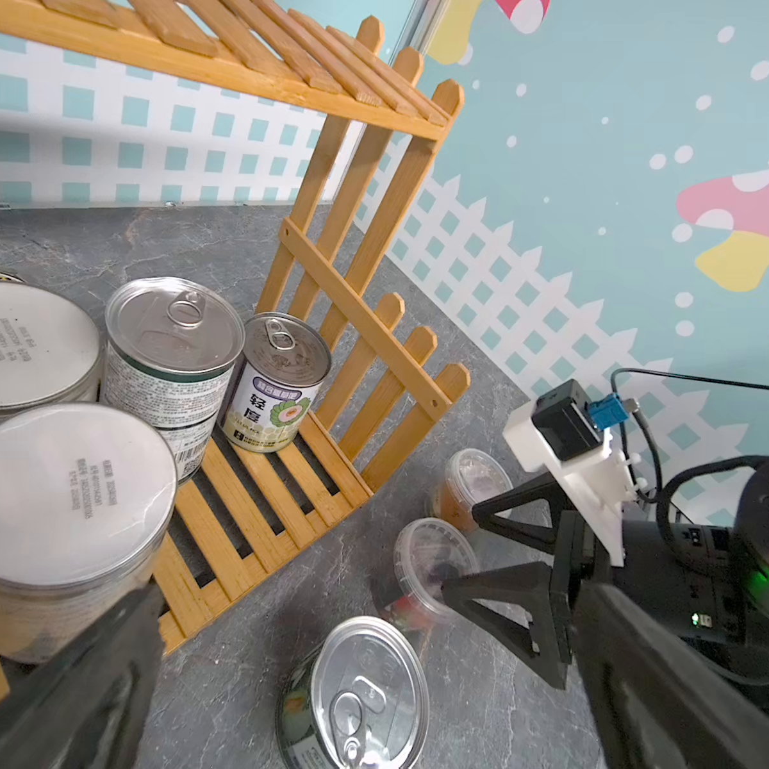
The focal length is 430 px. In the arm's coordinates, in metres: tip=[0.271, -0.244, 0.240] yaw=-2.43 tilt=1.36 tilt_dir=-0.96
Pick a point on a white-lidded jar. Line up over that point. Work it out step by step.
White-lidded jar: at (59, 489)
Spot straight below the gripper: below the picture
Offset right in the picture ~ -0.094 m
Offset up in the picture ~ 0.070 m
Picture right, in the arm's axes = (cos(yaw), sin(yaw)) = (cos(-2.43), sin(-2.43)) = (-0.757, -0.653)
Picture up, in the arm's axes = (-sin(yaw), cos(yaw)) = (0.653, -0.757)
Move = offset right * picture right + offset up * picture up = -0.094 * (-0.757, -0.653) + 0.070 * (0.653, -0.757) = (0.117, 0.008) m
Target = tip + move = (0.271, -0.244) + (0.117, 0.008) = (0.388, -0.236) m
Length of the move = sqrt(0.117**2 + 0.008**2) = 0.117 m
Lined up before the move (within 0.02 m)? 0.117 >= 0.02, so no
